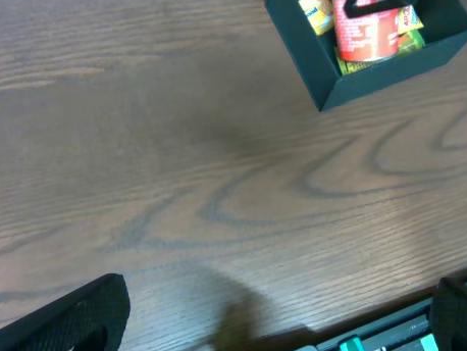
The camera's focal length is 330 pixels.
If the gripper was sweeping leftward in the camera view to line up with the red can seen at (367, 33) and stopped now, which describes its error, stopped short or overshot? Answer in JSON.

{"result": "overshot"}

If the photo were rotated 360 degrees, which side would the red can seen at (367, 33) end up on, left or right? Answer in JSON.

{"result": "right"}

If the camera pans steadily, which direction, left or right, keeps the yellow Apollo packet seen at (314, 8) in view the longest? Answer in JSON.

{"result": "right"}

